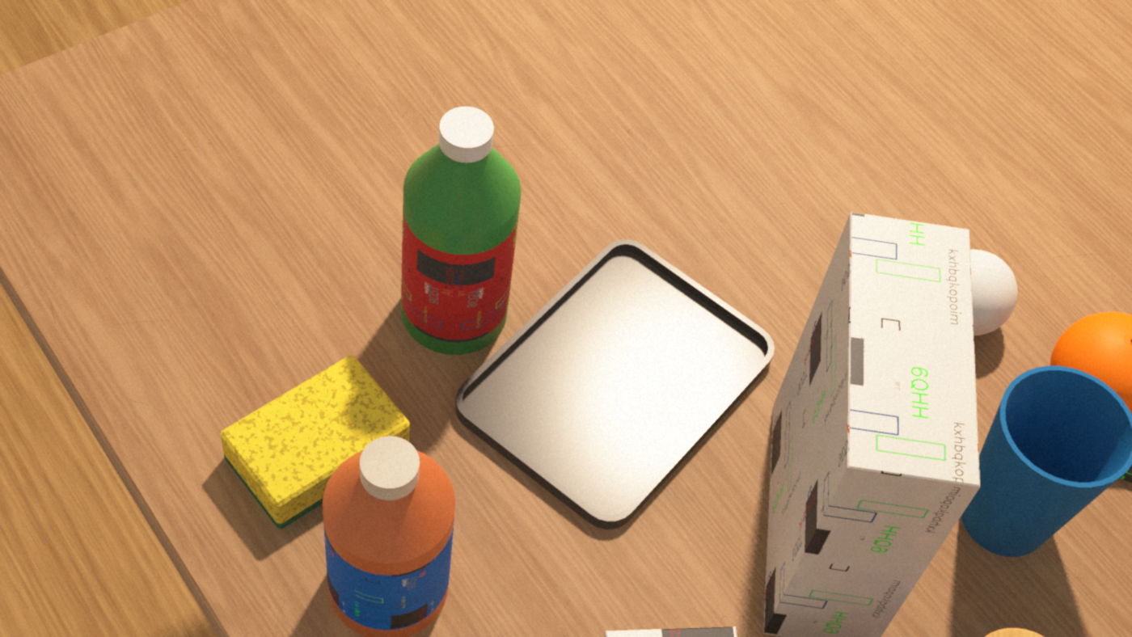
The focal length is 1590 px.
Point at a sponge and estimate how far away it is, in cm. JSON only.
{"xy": [309, 438], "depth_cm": 93.8}
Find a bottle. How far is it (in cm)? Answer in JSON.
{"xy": [388, 539], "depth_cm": 81.7}
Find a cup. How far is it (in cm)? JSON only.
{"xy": [1058, 441], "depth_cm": 95.9}
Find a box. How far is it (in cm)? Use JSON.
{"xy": [872, 430], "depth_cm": 77.4}
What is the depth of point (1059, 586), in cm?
96.6
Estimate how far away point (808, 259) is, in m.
1.088
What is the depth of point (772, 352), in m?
1.028
